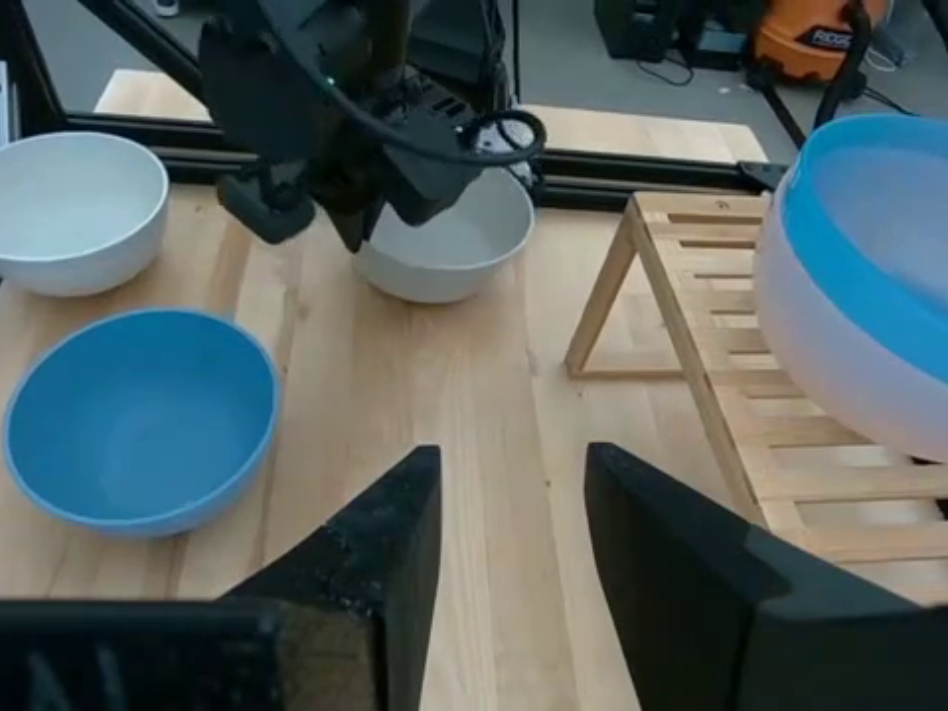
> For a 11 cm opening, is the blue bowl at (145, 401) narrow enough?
nope
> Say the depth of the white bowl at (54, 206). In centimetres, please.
approximately 51.3 cm
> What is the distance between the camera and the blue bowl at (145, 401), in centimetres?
approximately 42.6 cm
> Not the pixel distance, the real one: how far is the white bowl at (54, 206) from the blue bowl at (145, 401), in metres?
approximately 0.211 m
